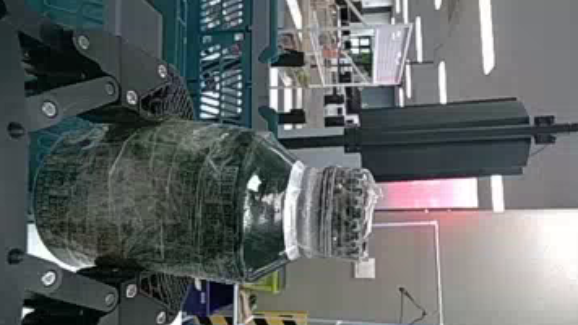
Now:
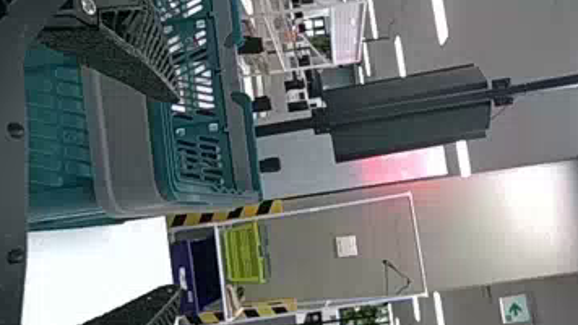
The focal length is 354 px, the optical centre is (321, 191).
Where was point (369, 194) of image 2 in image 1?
[393, 218]
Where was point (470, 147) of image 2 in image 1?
[505, 182]
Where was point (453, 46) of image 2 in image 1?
[498, 77]
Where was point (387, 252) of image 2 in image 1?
[405, 280]
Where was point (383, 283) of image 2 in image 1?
[398, 312]
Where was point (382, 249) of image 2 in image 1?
[400, 276]
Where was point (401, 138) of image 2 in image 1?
[433, 166]
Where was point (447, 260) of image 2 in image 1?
[468, 297]
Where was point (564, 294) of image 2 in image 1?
out of view
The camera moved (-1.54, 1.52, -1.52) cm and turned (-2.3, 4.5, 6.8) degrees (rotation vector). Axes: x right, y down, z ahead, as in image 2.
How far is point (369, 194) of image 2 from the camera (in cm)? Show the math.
Match in image 1: (393, 218)
Lens distortion: small
Without the rotation = (393, 218) rotated by (2.3, -4.5, -6.8) degrees = (366, 197)
Disparity in x = 366 − 369 = -3 px, too small to triangulate
Depth by eye ≈ 224.6 cm
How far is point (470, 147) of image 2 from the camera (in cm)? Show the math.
Match in image 1: (505, 182)
Lens distortion: small
Without the rotation = (505, 182) rotated by (2.3, -4.5, -6.8) degrees = (468, 149)
Disparity in x = 468 − 470 = -2 px, too small to triangulate
Depth by eye ≈ 354.3 cm
